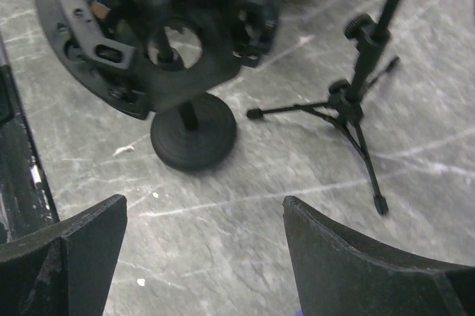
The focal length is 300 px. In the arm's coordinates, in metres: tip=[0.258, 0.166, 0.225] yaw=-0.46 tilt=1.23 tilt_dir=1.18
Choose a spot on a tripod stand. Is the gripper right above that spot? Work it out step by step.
Tripod stand: pixel (366, 31)
Going straight down, the gripper lands at: (247, 244)
Error right in the image ≈ 0.113 m
Error up in the image ≈ 0.141 m
Image right, in the arm's axes = (cos(yaw), sin(yaw)) = (cos(-0.46), sin(-0.46)) = (0.896, -0.444)
Image up, in the arm's axes = (-sin(yaw), cos(yaw)) = (0.444, 0.896)
Move = error right × image right + error up × image up = 0.113 × (0.896, -0.444) + 0.141 × (0.444, 0.896) = (0.164, 0.076) m
Target = tip + move = (0.258, 0.166) + (0.164, 0.076) = (0.422, 0.242) m
Distance to move = √(0.164² + 0.076²) = 0.181 m
Lined up (within 0.02 m)? 0.181 ≥ 0.02, so no
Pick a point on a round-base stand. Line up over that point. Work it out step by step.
Round-base stand: pixel (191, 149)
Going straight down, the gripper lands at: (247, 244)
Error right in the image ≈ -0.062 m
Error up in the image ≈ 0.113 m
Image right, in the arm's axes = (cos(yaw), sin(yaw)) = (cos(-0.46), sin(-0.46)) = (0.896, -0.444)
Image up, in the arm's axes = (-sin(yaw), cos(yaw)) = (0.444, 0.896)
Move = error right × image right + error up × image up = -0.062 × (0.896, -0.444) + 0.113 × (0.444, 0.896) = (-0.005, 0.129) m
Target = tip + move = (0.258, 0.166) + (-0.005, 0.129) = (0.253, 0.295) m
Distance to move = √((-0.005)² + 0.129²) = 0.129 m
Already lined up (within 0.02 m)? 0.129 ≥ 0.02, so no
